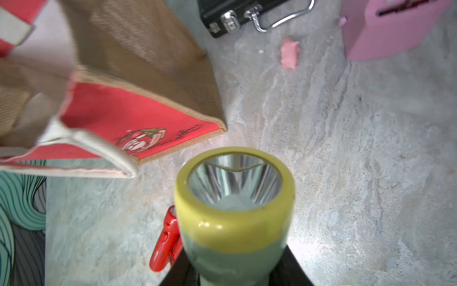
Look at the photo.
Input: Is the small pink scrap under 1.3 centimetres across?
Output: nope
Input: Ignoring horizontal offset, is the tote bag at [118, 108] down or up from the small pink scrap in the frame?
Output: down
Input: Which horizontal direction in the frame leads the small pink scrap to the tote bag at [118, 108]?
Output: left
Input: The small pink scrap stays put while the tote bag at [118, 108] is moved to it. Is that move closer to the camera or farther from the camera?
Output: farther
